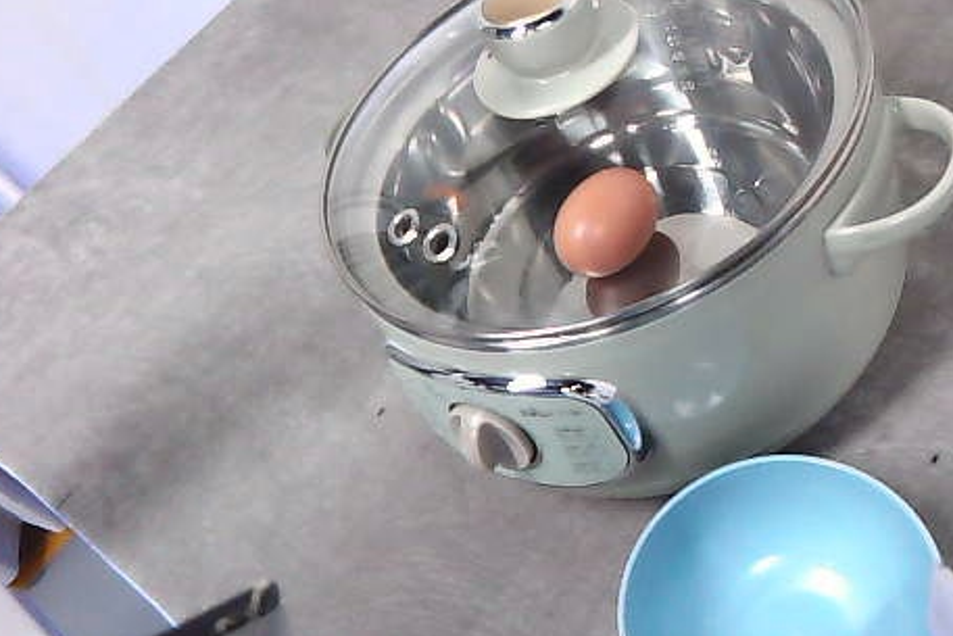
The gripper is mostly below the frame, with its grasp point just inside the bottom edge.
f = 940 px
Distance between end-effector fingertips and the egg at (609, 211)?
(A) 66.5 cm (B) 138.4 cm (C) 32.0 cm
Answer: (C)
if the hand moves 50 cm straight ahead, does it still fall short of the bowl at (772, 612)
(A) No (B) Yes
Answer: (A)
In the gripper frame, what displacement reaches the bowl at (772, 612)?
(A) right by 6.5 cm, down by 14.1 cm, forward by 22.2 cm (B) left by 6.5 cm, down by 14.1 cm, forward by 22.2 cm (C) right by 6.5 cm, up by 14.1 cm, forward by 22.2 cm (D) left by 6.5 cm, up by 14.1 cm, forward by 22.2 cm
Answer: (A)
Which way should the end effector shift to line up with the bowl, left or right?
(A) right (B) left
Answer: (A)
